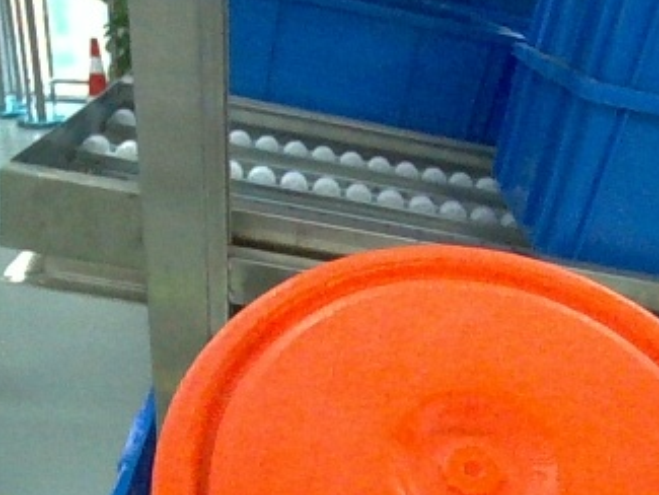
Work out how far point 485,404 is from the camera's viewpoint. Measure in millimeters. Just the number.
65

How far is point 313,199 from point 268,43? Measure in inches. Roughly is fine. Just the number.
13

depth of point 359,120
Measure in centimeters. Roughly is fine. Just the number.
116

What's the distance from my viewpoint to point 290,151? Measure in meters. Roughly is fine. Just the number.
1.05

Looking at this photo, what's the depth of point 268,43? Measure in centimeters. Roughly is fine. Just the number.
114

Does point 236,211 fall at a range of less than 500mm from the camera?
no

